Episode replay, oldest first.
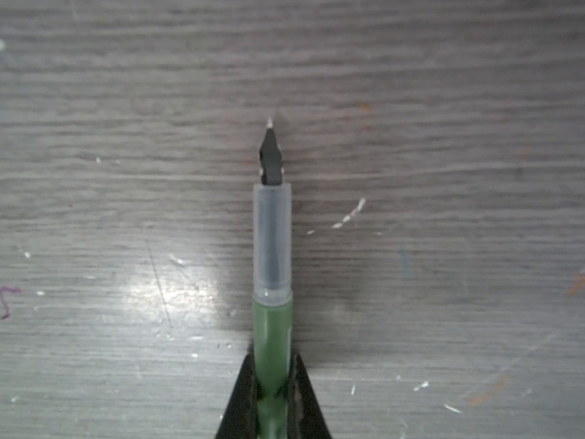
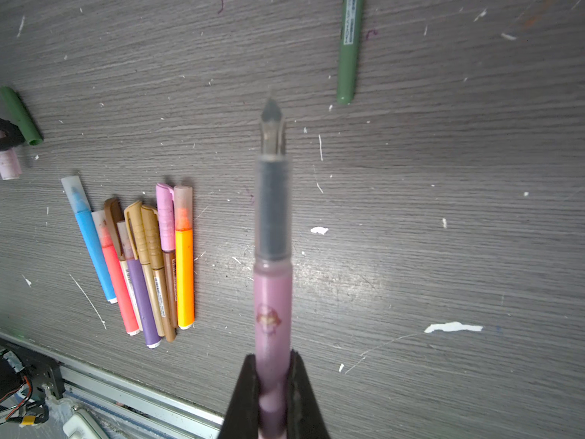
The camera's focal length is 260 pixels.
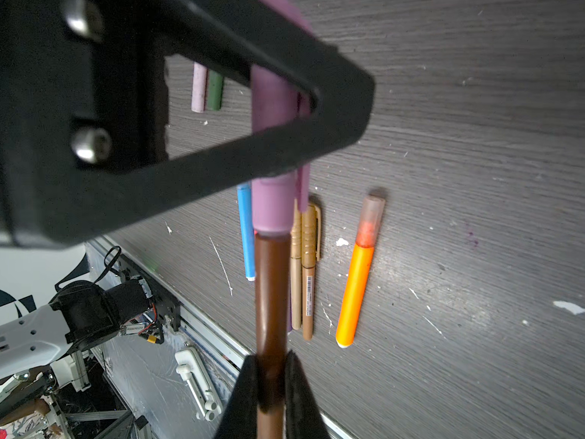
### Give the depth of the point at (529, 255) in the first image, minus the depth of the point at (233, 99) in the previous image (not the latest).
-0.106 m

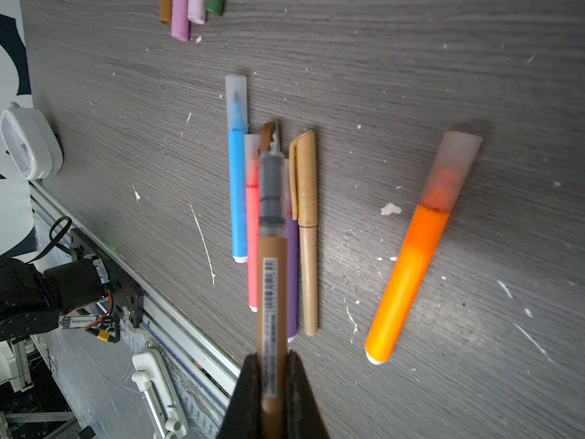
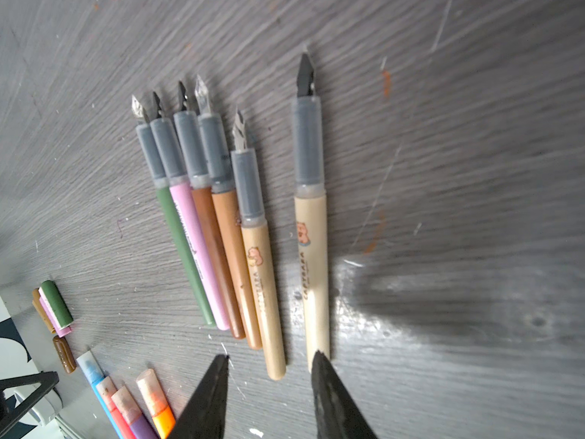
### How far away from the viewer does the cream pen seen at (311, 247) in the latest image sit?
Around 0.095 m

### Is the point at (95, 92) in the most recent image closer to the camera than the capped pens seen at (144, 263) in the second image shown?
Yes

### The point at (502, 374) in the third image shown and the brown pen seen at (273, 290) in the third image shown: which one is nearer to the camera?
The brown pen seen at (273, 290) in the third image shown

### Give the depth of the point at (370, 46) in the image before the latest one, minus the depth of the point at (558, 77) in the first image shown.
0.077 m

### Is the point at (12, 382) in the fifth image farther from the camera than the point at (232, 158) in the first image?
Yes

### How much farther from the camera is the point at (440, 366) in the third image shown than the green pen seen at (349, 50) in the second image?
0.052 m

